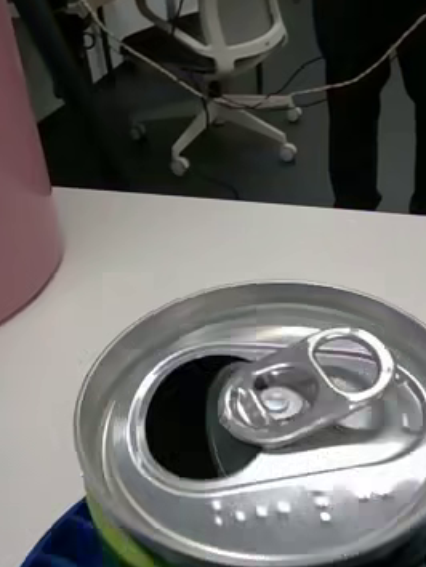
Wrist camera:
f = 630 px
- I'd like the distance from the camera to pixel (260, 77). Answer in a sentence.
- The camera is separated from pixel (260, 77) by 307 cm.
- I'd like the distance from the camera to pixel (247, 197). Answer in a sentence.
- The camera is separated from pixel (247, 197) by 211 cm.
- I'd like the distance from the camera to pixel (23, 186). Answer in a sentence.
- The camera is separated from pixel (23, 186) by 27 cm.
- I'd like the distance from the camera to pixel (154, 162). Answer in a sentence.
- The camera is separated from pixel (154, 162) by 241 cm.
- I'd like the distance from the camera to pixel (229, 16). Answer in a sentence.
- The camera is separated from pixel (229, 16) by 213 cm.
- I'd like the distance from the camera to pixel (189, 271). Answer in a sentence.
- The camera is separated from pixel (189, 271) by 30 cm.
